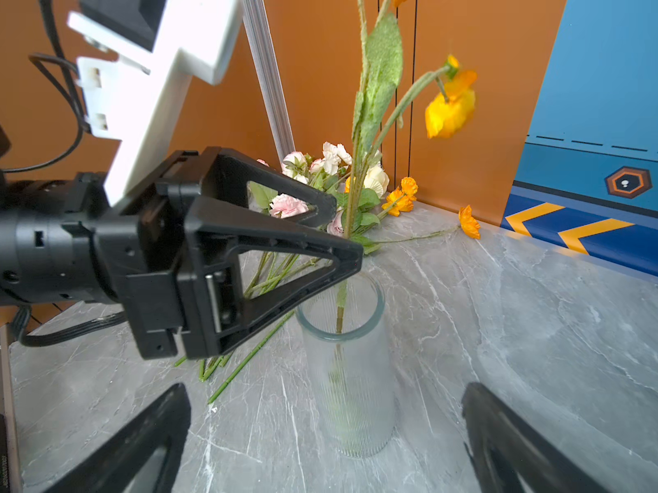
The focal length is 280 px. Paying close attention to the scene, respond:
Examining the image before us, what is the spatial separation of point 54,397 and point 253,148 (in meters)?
0.642

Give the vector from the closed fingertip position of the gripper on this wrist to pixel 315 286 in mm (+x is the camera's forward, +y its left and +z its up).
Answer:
(46, 5, 28)

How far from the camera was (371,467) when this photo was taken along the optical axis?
11.77 inches

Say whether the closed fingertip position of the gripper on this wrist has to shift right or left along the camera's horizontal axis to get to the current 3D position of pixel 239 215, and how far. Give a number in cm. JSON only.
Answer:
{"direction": "left", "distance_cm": 3.5}

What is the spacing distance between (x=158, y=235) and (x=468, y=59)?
0.519m

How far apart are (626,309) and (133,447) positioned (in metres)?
0.545

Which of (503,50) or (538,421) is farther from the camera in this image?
(503,50)

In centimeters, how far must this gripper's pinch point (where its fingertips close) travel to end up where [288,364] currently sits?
32.0

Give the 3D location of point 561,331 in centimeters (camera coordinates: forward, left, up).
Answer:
(37.1, -30.4, -10.4)

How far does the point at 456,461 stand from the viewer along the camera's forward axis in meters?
0.293

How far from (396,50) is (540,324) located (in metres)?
0.405

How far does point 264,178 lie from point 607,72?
0.464 metres

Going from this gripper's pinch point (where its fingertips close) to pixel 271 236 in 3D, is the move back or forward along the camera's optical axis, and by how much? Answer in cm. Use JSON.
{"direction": "forward", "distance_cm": 2.1}

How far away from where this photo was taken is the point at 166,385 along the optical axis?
396mm

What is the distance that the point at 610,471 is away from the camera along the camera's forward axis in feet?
0.891

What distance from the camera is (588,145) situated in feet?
1.316

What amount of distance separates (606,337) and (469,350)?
0.168 meters

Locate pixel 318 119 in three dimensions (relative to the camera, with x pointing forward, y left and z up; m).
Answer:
(0.725, 0.028, 0.316)

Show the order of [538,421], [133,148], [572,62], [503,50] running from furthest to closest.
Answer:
[503,50] → [572,62] → [538,421] → [133,148]

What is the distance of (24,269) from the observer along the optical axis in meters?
0.116

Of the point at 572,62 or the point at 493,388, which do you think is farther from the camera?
the point at 572,62

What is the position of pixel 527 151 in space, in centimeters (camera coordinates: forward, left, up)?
(45.5, -32.5, 14.7)

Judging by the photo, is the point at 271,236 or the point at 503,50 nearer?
the point at 271,236

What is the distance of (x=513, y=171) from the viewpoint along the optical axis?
1.591ft

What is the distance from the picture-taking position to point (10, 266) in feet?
0.380

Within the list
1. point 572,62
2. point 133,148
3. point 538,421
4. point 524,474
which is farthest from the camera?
point 572,62

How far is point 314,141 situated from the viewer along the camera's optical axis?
78.5 centimetres
